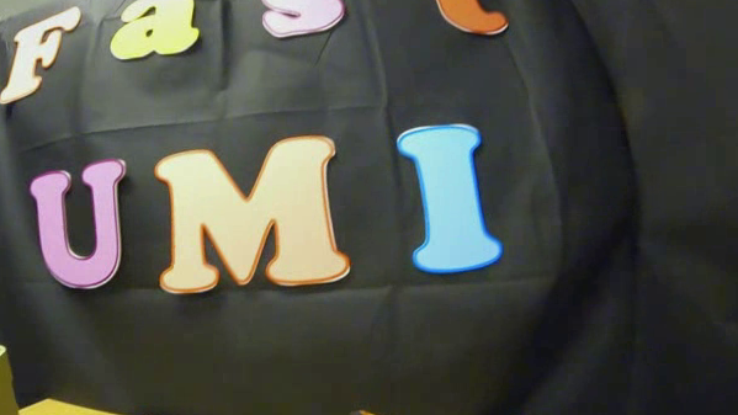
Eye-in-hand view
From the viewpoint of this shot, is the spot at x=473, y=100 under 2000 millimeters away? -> yep
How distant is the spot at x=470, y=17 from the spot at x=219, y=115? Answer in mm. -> around 594 millimeters
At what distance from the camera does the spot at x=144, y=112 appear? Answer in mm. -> around 743 millimeters
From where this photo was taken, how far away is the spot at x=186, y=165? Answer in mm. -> around 713 millimeters
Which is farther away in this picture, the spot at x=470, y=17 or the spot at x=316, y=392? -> the spot at x=470, y=17
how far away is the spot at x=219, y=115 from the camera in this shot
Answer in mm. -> around 739 millimeters
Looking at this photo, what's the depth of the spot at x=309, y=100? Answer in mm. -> around 745 millimeters
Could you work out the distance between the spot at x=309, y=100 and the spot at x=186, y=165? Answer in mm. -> around 274 millimeters
